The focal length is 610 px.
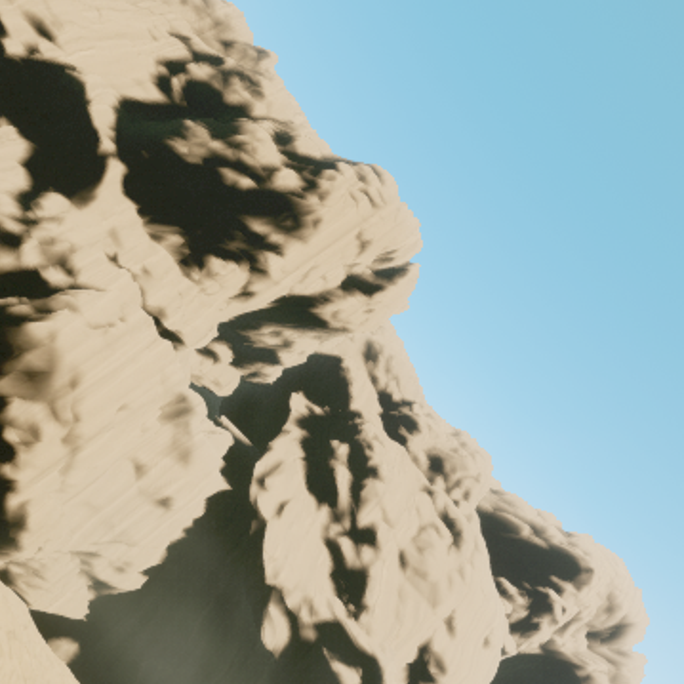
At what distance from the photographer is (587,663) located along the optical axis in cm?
7052

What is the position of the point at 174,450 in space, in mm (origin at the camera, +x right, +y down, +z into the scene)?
(-10188, 6473, 35554)

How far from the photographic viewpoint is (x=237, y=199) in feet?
120

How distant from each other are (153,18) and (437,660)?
52995mm

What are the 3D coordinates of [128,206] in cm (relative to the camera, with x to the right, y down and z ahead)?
(-1266, -799, 3446)

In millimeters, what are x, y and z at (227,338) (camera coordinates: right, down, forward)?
(-9542, -359, 48865)

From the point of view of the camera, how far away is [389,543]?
153ft

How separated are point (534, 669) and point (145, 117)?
6942cm

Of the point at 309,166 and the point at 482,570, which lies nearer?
the point at 309,166

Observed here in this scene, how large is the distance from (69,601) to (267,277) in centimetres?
2204

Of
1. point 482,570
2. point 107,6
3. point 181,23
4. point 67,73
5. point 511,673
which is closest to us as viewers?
point 67,73

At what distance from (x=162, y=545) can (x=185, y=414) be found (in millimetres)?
8557

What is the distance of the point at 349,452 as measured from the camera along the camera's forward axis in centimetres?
5199

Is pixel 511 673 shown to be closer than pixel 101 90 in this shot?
No

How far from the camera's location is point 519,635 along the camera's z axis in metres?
66.2

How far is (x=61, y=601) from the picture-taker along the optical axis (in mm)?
32125

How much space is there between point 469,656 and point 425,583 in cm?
758

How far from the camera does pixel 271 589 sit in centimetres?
3840

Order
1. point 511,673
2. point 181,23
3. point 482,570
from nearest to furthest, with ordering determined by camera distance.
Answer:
1. point 181,23
2. point 482,570
3. point 511,673

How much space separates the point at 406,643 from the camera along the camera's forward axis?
144ft

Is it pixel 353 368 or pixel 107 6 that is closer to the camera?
pixel 107 6

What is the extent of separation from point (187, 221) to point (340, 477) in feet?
76.4

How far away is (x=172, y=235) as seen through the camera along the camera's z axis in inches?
1419
